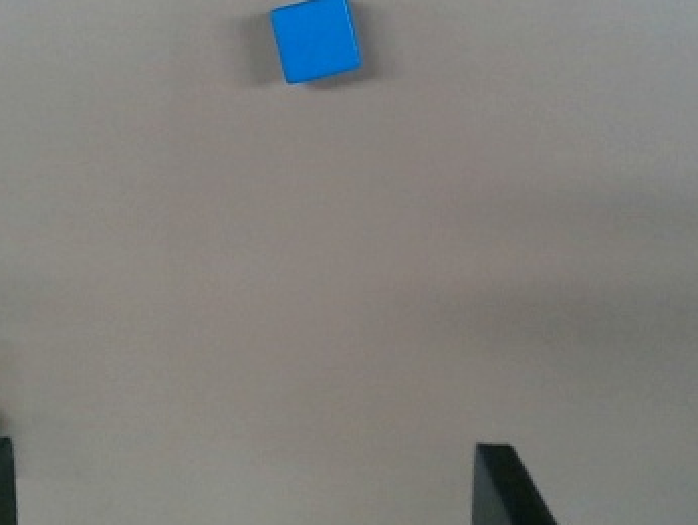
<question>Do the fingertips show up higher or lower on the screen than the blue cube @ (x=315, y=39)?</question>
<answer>lower</answer>
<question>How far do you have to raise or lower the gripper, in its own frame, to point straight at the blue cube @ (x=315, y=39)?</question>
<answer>0.109 m up</answer>
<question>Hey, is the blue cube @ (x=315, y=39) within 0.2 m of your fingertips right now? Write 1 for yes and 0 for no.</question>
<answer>0</answer>
